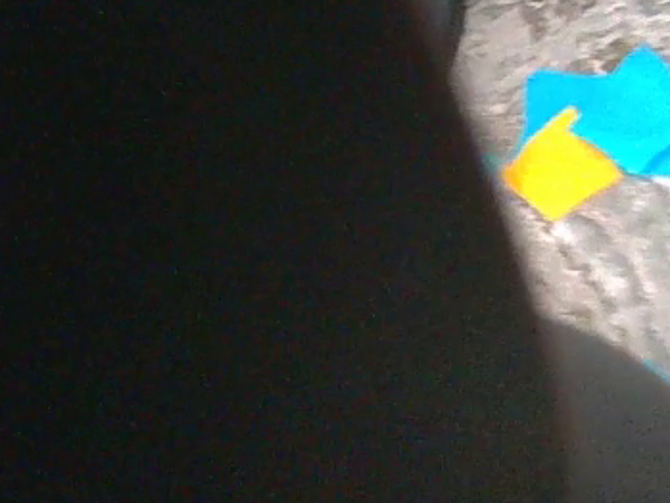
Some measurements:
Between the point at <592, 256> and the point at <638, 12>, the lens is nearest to the point at <592, 256>.
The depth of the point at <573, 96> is 373 mm.
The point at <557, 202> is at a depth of 347 mm.
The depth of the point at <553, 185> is 353 mm.
